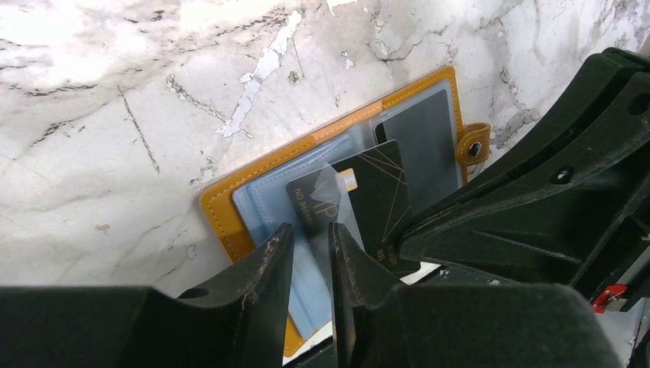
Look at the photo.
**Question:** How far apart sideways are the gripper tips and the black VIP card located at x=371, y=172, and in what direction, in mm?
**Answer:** Right by 28 mm.

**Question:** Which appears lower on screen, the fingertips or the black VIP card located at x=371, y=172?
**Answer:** The fingertips.

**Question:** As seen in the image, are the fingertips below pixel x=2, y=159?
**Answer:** Yes.

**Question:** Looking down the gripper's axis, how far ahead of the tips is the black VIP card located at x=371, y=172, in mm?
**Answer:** 26 mm.

